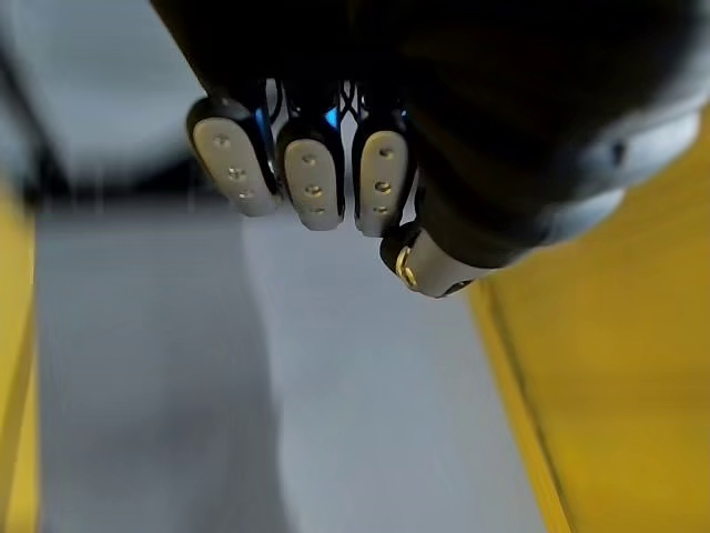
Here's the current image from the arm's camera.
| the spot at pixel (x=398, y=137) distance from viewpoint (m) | 0.07 |
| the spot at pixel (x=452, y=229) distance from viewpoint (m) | 0.07 |
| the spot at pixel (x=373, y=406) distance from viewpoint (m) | 0.79 |
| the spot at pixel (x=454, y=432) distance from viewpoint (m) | 0.87 |
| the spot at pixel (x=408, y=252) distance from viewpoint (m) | 0.10 |
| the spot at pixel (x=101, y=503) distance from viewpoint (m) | 0.51 |
